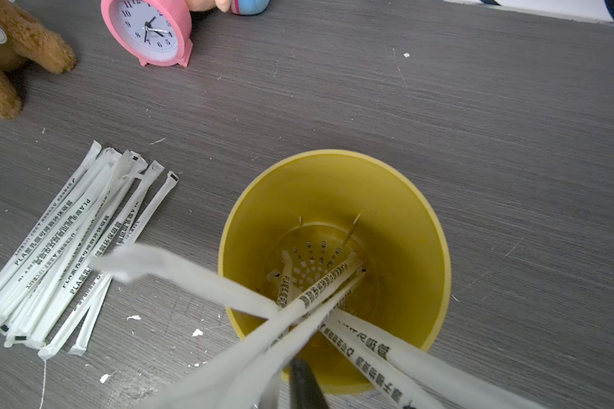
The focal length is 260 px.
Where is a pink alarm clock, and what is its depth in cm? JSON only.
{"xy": [144, 8], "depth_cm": 33.1}
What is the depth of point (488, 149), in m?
0.304
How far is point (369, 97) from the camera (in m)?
0.344
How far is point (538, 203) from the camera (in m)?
0.279
